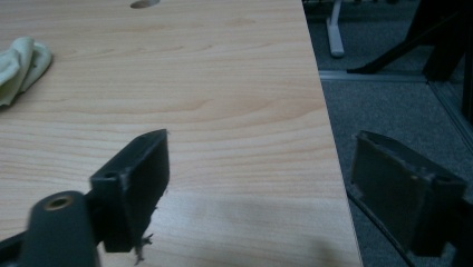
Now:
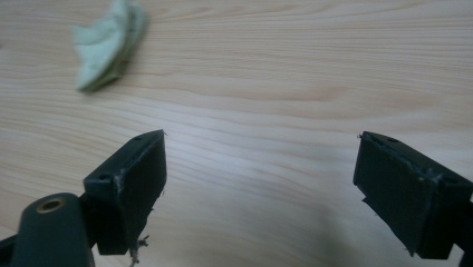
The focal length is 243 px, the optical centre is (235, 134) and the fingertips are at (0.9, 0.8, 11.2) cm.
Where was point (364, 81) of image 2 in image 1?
[225, 95]
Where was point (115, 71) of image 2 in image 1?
[7, 100]
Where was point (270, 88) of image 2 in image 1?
[151, 104]
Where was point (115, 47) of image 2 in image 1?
[8, 76]
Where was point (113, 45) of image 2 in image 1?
[6, 75]
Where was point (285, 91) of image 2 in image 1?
[162, 106]
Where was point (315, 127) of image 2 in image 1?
[182, 129]
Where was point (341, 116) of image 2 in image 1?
[204, 119]
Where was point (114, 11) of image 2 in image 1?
[13, 48]
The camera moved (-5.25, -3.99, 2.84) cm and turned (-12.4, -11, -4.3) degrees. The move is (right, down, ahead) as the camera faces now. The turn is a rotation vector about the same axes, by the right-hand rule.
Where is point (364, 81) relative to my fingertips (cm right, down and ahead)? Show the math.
In image 1: (225, 95)
Lens distortion: small
Corrected for the turn = (225, 95) rotated by (12.4, 11, 4.3) degrees = (278, 38)
Parallax in x = 278 - 364 = -86 px
Pixels from centre = 278 - 235 = 43 px
Depth = (focal length × move right - pixels from centre × move ahead) / parallax = (243 × (-5.25) - 43 × 2.84) / (-86) = (-1275.75 - 122.12) / (-86) = -1397.87 / (-86) = 16.3 cm
Right of the camera = (x - centre x) × depth / focal length = (364 - 235) × 16.3 / 243 = 8.7 cm
Down from the camera = (y - centre y) × depth / focal length = (81 - 134) × 16.3 / 243 = -3.6 cm
From the fingertips = (right, down, depth) - fingertips = (8.7, -3.6, 16.3) - (0.9, 0.8, 11.2) = (7.8, -4.4, 5.1) cm
Would closing now pinch that exact spot? no
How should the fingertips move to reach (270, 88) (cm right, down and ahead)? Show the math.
In image 1: (151, 104)
Lens distortion: small
Corrected for the turn = (151, 104) rotated by (12.4, 11, 4.3) degrees = (202, 46)
Parallax in x = 202 - 270 = -68 px
Pixels from centre = 202 - 235 = -33 px
Depth = (focal length × move right - pixels from centre × move ahead) / parallax = (243 × (-5.25) - (-33) × 2.84) / (-68) = (-1275.75 - (-93.72)) / (-68) = -1182.03 / (-68) = 17.4 cm
Right of the camera = (x - centre x) × depth / focal length = (270 - 235) × 17.4 / 243 = 2.5 cm
Down from the camera = (y - centre y) × depth / focal length = (88 - 134) × 17.4 / 243 = -3.3 cm
From the fingertips = (right, down, depth) - fingertips = (2.5, -3.3, 17.4) - (0.9, 0.8, 11.2) = (1.6, -4.1, 6.2) cm
Would closing now pinch that exact spot? no
